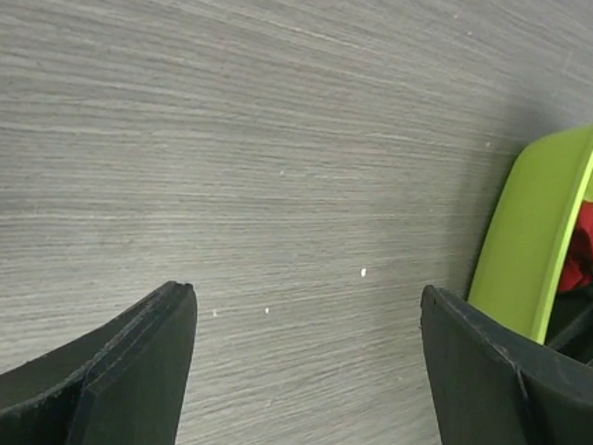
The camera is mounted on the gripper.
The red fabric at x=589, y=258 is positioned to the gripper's right.
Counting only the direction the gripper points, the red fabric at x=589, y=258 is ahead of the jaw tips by 202 millimetres.
